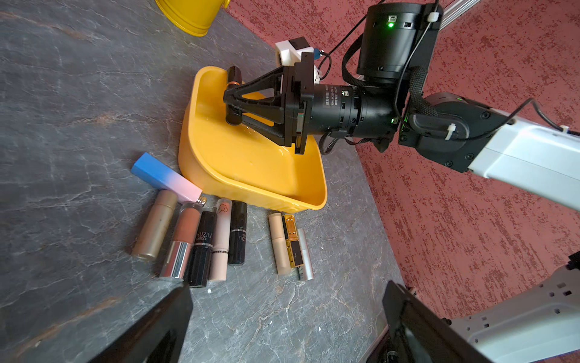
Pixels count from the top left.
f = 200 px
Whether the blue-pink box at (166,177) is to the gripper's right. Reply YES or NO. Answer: NO.
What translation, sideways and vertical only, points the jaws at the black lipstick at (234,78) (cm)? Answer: left 6.9, up 7.8
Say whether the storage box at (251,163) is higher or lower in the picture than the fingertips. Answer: Higher.
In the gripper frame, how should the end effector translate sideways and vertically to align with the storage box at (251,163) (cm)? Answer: left 6.2, down 4.5
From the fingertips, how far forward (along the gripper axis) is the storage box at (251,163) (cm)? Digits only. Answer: 25.9
